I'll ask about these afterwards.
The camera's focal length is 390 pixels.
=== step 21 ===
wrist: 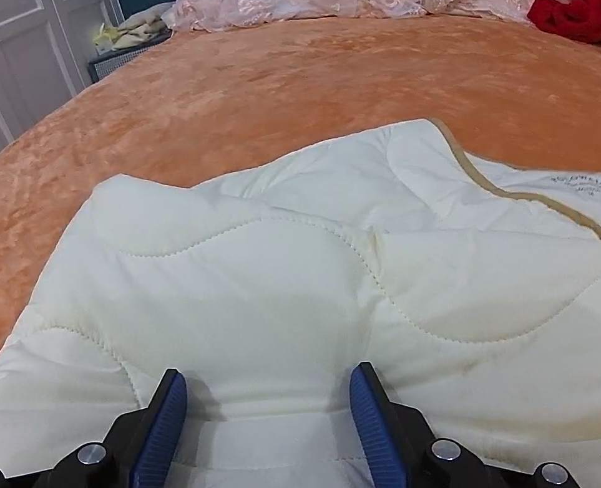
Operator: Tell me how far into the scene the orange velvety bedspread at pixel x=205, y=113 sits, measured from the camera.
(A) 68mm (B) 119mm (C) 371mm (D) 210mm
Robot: (C)
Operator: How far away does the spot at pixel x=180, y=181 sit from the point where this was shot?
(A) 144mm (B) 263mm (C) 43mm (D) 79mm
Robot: (B)
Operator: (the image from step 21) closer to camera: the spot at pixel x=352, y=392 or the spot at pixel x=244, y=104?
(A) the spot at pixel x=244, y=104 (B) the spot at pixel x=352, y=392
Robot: (B)
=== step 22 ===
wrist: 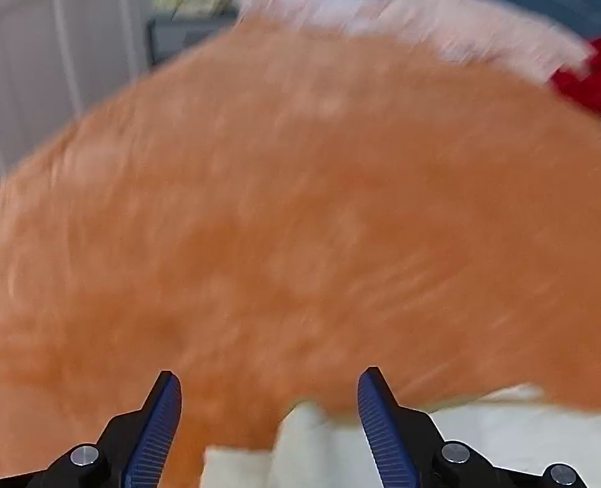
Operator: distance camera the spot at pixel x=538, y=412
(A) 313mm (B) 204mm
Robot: (B)
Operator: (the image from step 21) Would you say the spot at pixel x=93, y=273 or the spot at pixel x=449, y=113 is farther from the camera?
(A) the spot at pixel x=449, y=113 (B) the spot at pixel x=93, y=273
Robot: (A)
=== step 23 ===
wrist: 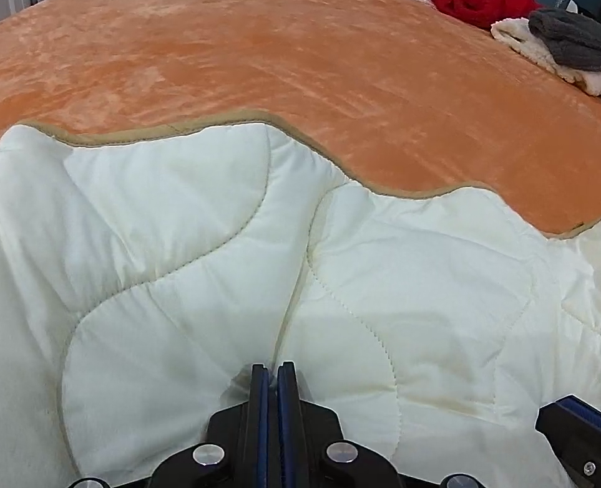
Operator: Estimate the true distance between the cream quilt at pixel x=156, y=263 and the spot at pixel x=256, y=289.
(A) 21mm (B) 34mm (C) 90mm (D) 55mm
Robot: (B)
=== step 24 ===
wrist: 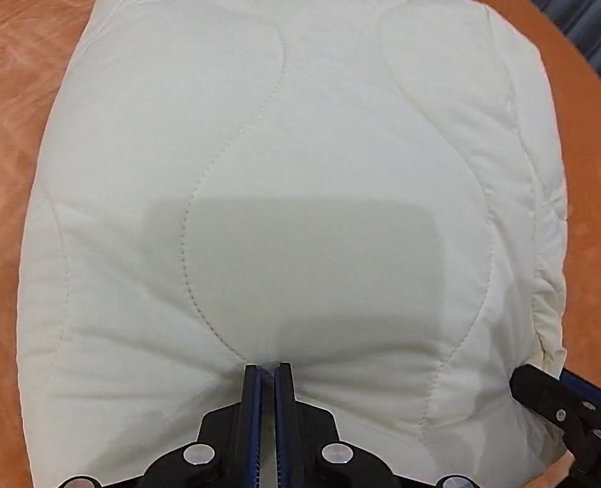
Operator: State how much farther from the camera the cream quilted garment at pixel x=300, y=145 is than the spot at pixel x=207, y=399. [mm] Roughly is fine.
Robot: 20mm
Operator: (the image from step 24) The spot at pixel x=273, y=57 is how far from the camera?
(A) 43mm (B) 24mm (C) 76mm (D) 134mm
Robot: (D)
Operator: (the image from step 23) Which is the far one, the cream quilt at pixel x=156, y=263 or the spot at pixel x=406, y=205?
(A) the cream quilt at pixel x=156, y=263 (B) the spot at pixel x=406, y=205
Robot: (B)
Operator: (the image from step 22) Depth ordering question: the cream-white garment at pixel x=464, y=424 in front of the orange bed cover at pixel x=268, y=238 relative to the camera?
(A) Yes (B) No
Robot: (A)
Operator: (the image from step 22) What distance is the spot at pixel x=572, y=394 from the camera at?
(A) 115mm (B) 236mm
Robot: (B)
